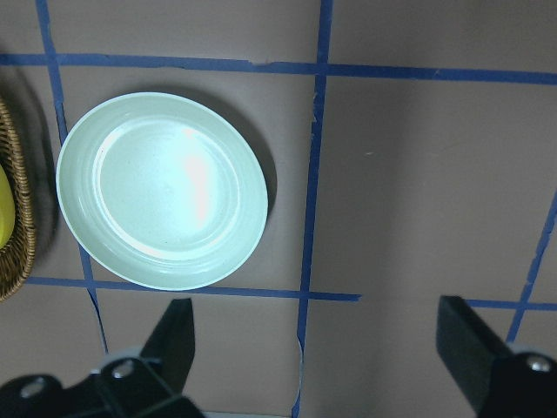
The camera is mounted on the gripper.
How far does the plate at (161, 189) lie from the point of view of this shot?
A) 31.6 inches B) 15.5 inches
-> B
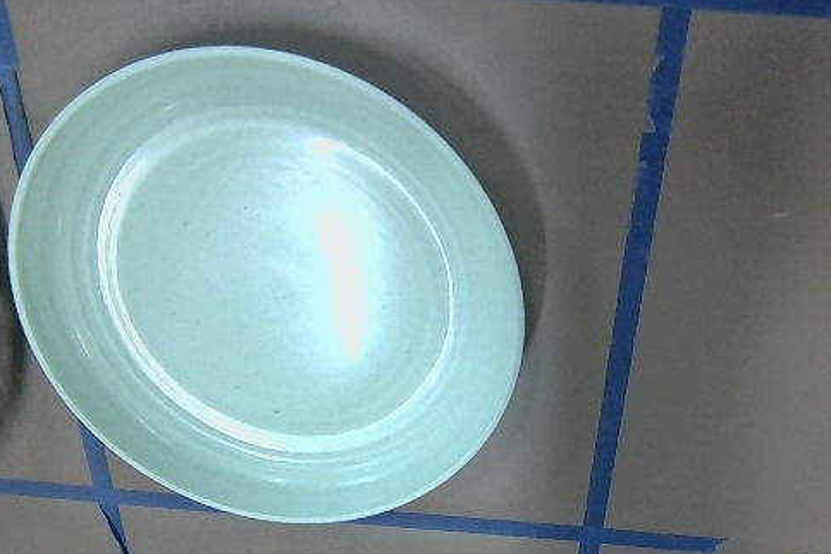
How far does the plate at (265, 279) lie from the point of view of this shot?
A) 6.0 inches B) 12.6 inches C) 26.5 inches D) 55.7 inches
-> B
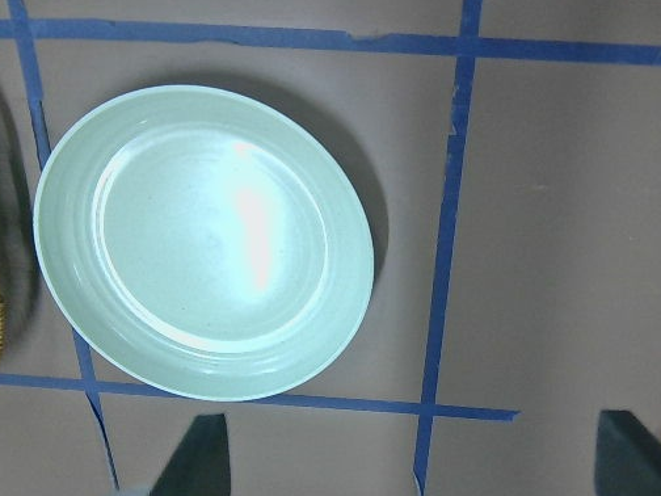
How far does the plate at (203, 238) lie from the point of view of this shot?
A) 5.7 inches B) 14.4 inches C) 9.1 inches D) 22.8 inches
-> B
